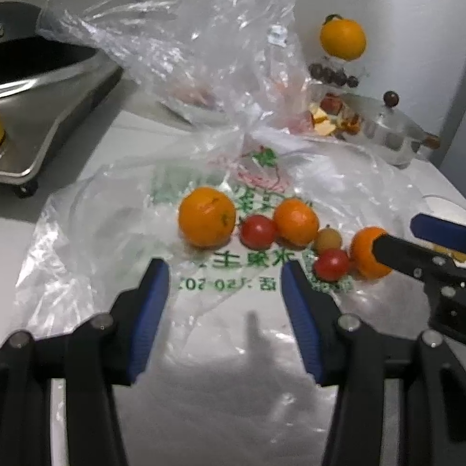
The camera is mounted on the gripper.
**Question:** With x increasing toward the image's left edge, which of the small yellow-brown round fruit at column 328, row 239 or the small red tomato at column 258, row 231 has the smaller x?
**Answer:** The small yellow-brown round fruit

**Question:** Suppose a bug flipped the camera feed horizontally. Would the small red tomato at column 258, row 231 then show up to the right or left of the small yellow-brown round fruit at column 328, row 239?
**Answer:** Right

